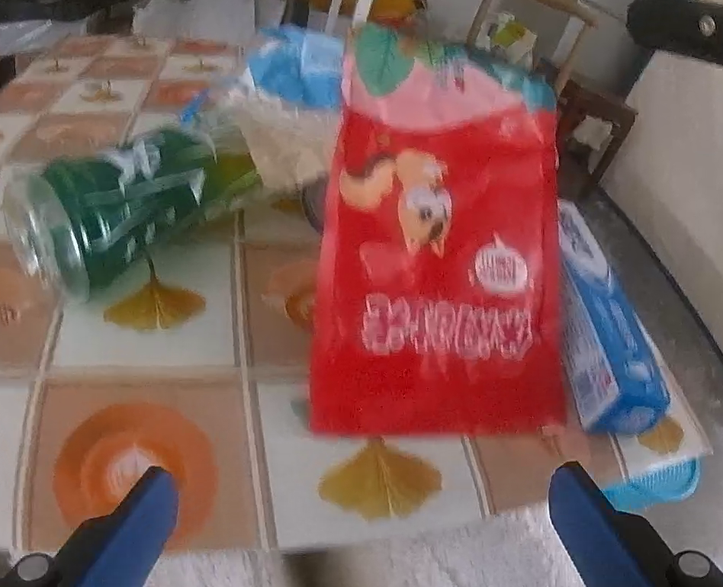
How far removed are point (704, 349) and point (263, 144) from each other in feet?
5.18

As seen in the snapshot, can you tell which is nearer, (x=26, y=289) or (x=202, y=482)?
(x=202, y=482)

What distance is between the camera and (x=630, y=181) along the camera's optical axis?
1.71m

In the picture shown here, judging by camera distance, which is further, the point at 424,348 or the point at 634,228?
the point at 634,228

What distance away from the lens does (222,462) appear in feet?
0.58

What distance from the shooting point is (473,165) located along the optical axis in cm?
23.0

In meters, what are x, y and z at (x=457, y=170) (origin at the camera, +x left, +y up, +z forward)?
(-0.048, 0.063, 0.227)

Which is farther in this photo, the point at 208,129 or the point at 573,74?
the point at 573,74

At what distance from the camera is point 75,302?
0.695ft

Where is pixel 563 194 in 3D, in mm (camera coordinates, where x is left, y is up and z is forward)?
(-788, 406, 1703)

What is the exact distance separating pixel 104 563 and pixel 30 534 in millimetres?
112

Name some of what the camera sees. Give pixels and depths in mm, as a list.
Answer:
- green bottle (119,216): 204 mm
- red snack bag (439,254): 222 mm

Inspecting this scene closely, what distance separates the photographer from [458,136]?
8.99 inches

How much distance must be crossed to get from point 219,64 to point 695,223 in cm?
163.6

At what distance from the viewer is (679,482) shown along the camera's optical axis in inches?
22.10

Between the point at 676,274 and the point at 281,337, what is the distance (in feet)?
5.68

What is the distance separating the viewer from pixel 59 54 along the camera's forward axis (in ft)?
1.64

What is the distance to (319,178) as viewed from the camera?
294 mm
